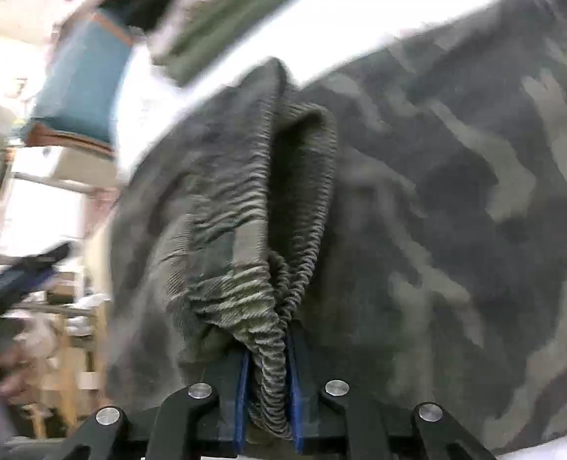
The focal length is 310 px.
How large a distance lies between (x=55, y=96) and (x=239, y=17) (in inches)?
15.30

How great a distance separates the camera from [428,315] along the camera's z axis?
0.444 feet

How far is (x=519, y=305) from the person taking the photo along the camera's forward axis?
109 millimetres

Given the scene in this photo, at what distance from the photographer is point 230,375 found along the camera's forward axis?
8.1 cm

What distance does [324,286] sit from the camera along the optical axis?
6.81 inches

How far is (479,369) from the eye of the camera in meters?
0.110

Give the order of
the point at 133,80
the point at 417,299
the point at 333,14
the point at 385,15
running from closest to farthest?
the point at 417,299 → the point at 385,15 → the point at 333,14 → the point at 133,80

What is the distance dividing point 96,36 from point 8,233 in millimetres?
2079

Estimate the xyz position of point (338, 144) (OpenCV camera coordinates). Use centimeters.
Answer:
(3.6, -5.7, 19.2)

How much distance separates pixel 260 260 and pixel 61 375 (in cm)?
174.3

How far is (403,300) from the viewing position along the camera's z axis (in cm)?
14.5

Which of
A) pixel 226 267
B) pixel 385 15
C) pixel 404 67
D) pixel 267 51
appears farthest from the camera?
pixel 267 51

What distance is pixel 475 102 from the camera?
0.142m

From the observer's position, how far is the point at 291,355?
0.089 m

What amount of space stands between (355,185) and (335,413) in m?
0.138

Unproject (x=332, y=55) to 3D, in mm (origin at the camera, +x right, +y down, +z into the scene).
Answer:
(45, -158, 240)

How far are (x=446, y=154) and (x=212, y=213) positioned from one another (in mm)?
129

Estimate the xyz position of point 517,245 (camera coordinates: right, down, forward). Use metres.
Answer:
(0.115, 0.005, 0.116)

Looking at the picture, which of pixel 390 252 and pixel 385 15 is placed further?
pixel 385 15

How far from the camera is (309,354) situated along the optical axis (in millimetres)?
89

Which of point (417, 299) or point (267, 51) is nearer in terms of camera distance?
point (417, 299)

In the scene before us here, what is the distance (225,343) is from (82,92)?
0.636m

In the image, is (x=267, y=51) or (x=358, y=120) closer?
(x=358, y=120)
